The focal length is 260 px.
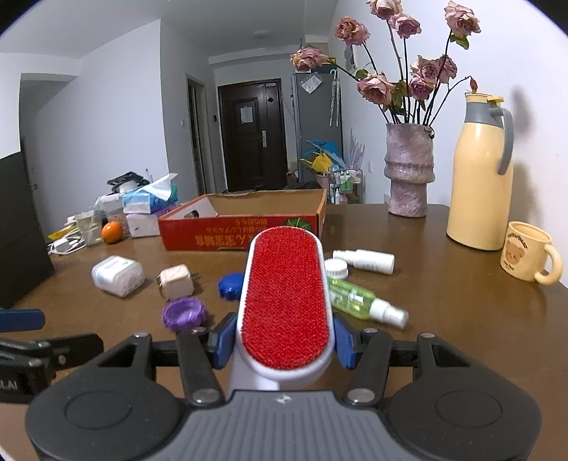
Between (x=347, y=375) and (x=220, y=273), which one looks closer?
(x=347, y=375)

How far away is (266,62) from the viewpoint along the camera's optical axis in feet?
12.460

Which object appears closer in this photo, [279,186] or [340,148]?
[340,148]

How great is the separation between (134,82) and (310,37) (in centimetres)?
245.8

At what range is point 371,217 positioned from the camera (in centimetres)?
63.7

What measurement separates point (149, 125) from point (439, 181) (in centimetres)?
285.1

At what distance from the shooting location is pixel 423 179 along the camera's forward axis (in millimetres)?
560

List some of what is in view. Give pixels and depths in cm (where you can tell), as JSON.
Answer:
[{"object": "lint brush", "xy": [285, 301], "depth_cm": 13.5}, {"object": "yellow thermos jug", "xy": [479, 170], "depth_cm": 37.3}, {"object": "white round cap", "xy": [336, 268], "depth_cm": 37.7}, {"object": "green spray bottle", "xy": [359, 297], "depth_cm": 28.3}, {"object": "bear mug", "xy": [526, 251]}, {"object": "white spray bottle", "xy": [365, 260], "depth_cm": 38.2}]

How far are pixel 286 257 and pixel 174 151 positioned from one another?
10.449ft

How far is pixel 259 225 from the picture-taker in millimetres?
456

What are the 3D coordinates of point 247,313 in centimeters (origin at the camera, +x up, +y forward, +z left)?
(-2.9, 12.9, 1.8)

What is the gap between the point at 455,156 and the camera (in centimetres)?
42.7

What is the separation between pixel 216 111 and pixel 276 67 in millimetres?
1374

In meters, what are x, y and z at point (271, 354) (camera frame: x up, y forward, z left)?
(-0.043, 0.111, 0.006)

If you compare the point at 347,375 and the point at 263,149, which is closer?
the point at 347,375

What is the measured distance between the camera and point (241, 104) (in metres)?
4.229

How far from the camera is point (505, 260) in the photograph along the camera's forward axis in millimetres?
341

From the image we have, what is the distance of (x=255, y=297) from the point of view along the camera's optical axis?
137 mm
